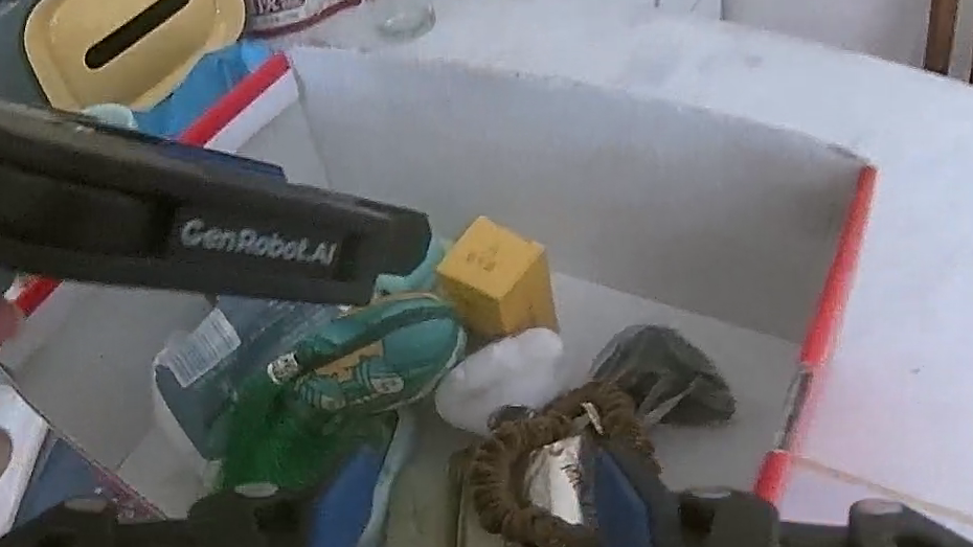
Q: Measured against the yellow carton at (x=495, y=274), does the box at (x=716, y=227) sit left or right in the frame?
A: right
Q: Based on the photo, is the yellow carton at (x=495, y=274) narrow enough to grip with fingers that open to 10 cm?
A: yes
